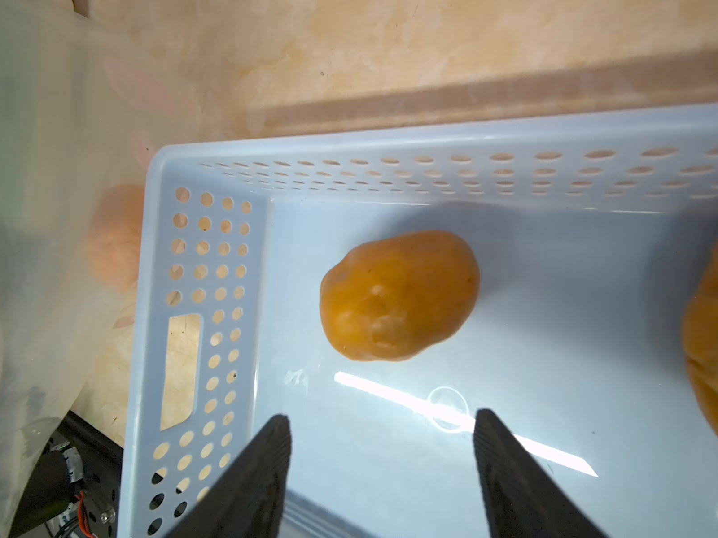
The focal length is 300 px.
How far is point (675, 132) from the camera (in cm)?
8.4
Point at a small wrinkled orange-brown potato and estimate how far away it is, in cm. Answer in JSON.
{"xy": [400, 290], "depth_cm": 13.3}
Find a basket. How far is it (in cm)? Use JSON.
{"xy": [592, 206], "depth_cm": 14.9}
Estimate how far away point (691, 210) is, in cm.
13.5
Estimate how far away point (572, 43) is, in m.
0.158
